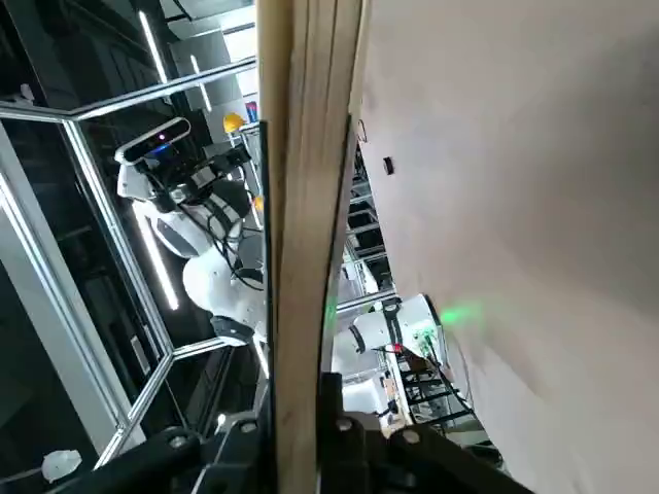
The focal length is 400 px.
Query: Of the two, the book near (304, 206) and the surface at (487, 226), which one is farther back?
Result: The surface at (487, 226)
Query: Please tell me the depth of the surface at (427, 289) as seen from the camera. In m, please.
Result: Approx. 1.246 meters
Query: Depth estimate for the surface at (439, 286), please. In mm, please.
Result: Approx. 1087 millimeters
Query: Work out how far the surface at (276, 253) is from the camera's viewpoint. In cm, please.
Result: Approx. 9.3 centimeters
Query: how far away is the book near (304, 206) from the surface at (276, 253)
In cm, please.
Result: Approx. 1.3 centimeters
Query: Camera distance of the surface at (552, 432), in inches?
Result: Approx. 24.8 inches
